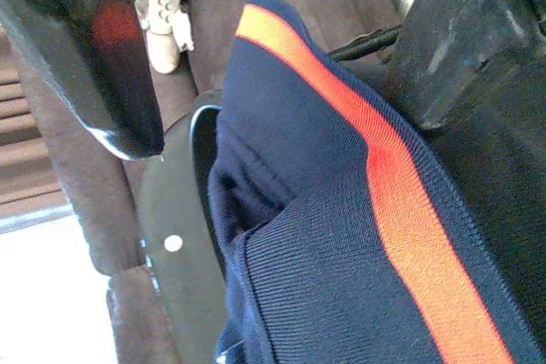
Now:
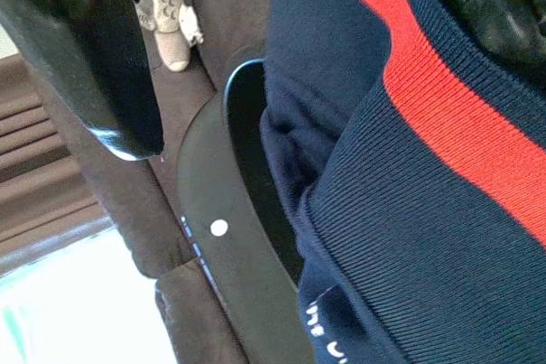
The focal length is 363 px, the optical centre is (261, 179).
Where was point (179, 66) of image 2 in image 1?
[165, 68]
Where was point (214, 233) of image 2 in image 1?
[167, 248]
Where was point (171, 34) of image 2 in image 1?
[162, 37]
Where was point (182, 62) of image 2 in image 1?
[170, 66]
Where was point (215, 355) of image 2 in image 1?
[156, 361]
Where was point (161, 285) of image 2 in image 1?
[113, 284]
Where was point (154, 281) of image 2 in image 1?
[108, 278]
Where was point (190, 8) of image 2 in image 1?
[186, 15]
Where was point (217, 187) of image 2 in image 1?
[176, 204]
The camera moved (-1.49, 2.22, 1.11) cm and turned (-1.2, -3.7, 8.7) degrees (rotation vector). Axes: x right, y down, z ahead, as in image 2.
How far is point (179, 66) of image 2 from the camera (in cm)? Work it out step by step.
Match in image 1: (165, 68)
Lens distortion: small
With the camera's turn undone = (165, 68) rotated by (1.2, 3.7, -8.7) degrees = (173, 75)
Shift in y = 75 - 66 = 9 px, too small to triangulate
Depth ≈ 89.5 cm
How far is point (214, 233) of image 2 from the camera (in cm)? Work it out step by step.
Match in image 1: (167, 248)
Lens distortion: small
With the camera's turn undone = (167, 248) rotated by (1.2, 3.7, -8.7) degrees = (203, 251)
Shift in y = 251 - 233 = 18 px
Pixels from centre = 251 - 179 = 72 px
Depth = (focal length * move down - pixels from centre * move ahead) / shift = (363 * 2.22 - 72 * 1.11) / 18 = (805.86 - 79.92) / 18 = 725.94 / 18 = 40.3 cm
